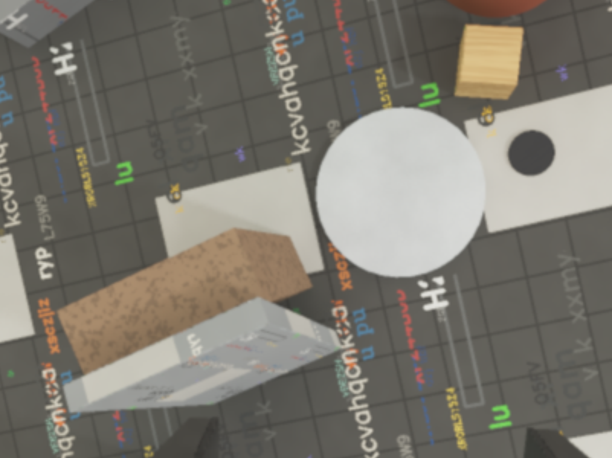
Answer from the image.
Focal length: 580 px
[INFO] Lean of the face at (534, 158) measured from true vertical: 90°
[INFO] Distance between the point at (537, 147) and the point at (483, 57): 5.8 centimetres
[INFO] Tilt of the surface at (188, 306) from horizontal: 0°
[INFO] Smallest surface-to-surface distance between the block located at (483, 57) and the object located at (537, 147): 2.0 centimetres
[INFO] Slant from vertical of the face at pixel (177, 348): 76°
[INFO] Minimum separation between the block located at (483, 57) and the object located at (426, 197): 1.4 centimetres
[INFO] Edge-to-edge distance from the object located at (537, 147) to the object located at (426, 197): 1.5 centimetres
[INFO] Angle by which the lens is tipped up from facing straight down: 10°
